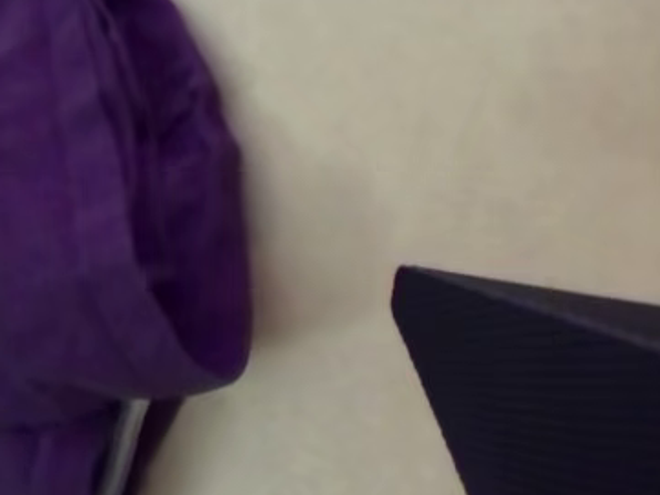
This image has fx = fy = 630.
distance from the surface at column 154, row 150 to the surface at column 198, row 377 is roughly 7.8 centimeters
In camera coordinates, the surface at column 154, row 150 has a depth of 20.2 centimeters.
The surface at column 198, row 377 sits 17.6 centimeters from the camera.
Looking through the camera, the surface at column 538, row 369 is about 7.5 centimeters away.
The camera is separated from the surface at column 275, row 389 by 21.1 centimeters.
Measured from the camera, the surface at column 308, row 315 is 21.1 centimeters away.
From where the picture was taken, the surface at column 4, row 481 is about 18.7 centimeters away.
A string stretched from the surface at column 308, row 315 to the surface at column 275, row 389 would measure 2.8 centimeters.
